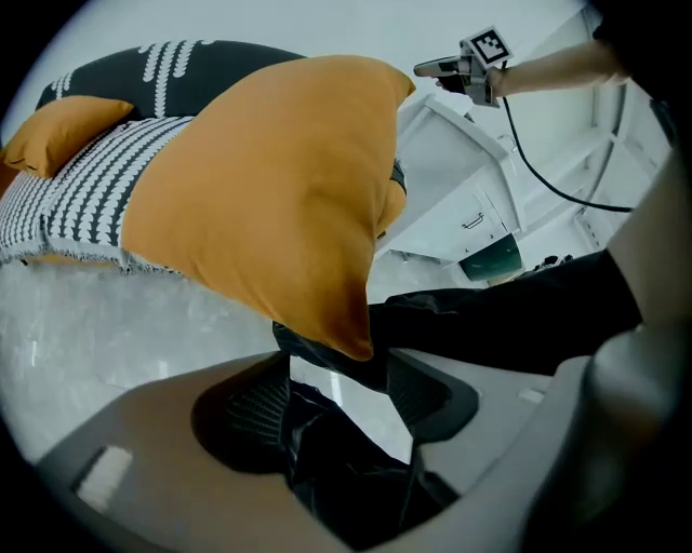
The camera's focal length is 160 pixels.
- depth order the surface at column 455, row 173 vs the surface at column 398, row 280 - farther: The surface at column 398, row 280.
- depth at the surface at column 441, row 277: 133.8 cm.
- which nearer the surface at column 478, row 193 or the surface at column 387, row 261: The surface at column 478, row 193.
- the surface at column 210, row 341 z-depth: 52.0 cm.
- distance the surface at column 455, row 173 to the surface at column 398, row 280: 70.9 cm.
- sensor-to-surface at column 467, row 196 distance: 51.9 cm.
